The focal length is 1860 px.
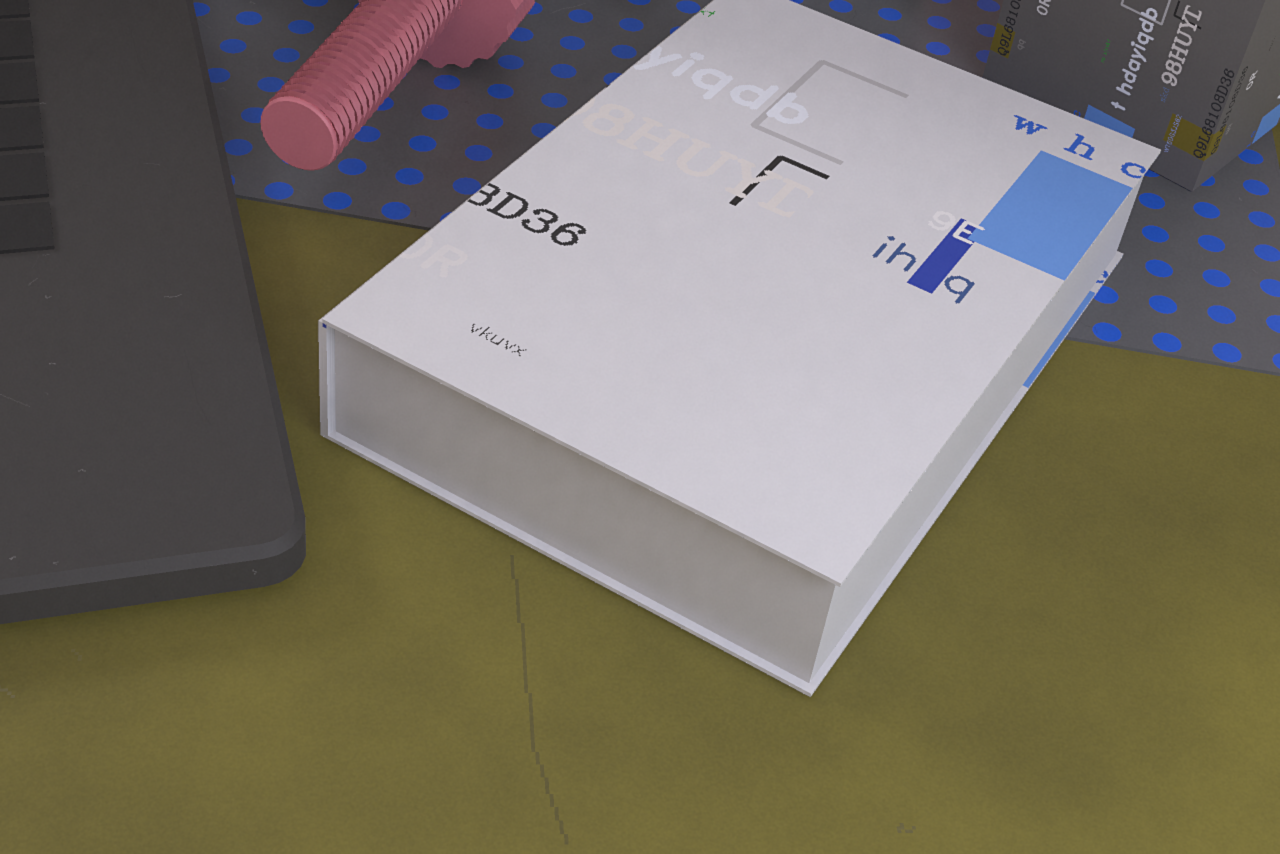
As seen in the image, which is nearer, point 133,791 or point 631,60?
point 133,791

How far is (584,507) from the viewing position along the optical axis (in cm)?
36.1

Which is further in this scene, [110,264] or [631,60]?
[631,60]

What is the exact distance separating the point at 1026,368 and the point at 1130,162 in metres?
0.060

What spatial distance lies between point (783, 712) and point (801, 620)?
0.019 meters

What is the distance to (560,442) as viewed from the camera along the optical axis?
0.351m

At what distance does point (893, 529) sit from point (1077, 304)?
11.1 centimetres

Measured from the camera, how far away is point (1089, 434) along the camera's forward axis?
418mm

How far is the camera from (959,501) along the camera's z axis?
398 millimetres

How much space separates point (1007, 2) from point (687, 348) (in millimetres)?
184

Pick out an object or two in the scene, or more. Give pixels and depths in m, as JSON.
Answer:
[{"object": "book", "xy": [738, 322], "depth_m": 0.381}]

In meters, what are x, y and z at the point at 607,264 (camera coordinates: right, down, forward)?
(-0.007, -0.034, 0.390)

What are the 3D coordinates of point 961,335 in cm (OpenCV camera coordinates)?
(6.7, -1.9, 38.5)

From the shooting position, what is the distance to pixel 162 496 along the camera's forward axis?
0.357 meters

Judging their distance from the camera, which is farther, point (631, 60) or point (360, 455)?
point (631, 60)

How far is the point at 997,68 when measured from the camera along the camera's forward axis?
51.2cm

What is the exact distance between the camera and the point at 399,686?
0.347m

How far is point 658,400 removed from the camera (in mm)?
361
